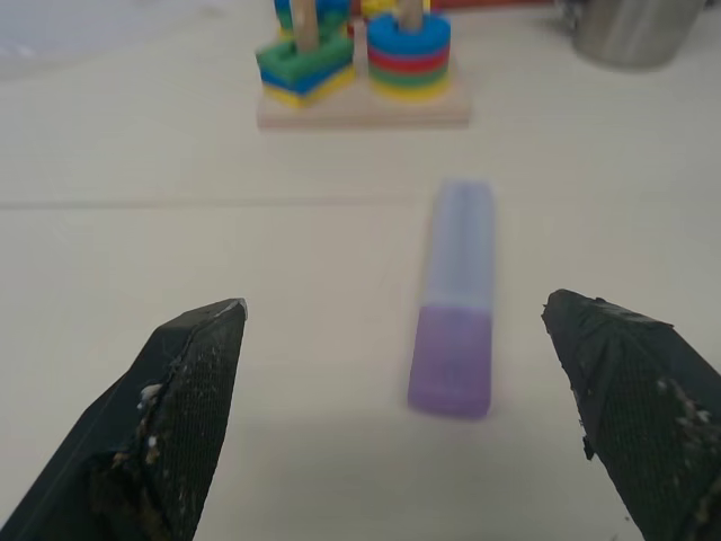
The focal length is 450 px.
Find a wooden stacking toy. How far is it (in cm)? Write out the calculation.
Location: (304, 68)
Opposite edges: (266, 93), (331, 31)
Span in pixels = √((331 − 266)² + (93 − 31)²) = 90 px
Actual span ≈ 5.5 cm
Distance from the camera = focal length × actual span / span in pixels = 450 × 5.5 / 90 = 27.5 cm
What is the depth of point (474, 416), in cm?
14.5
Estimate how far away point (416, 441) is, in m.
0.142
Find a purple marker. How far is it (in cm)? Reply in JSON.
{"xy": [448, 383], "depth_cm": 14.2}
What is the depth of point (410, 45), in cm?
24.5
